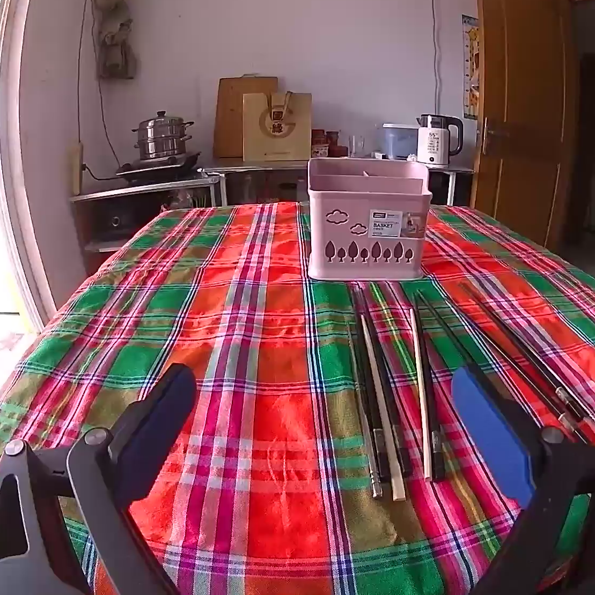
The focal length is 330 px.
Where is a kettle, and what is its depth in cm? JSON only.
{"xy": [434, 136], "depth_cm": 127.5}
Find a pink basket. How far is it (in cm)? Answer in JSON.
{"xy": [369, 206], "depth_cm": 37.1}
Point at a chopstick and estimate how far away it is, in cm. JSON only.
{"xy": [357, 366], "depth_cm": 26.1}
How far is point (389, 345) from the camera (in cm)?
28.9
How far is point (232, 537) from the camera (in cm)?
12.7
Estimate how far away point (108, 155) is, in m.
1.393
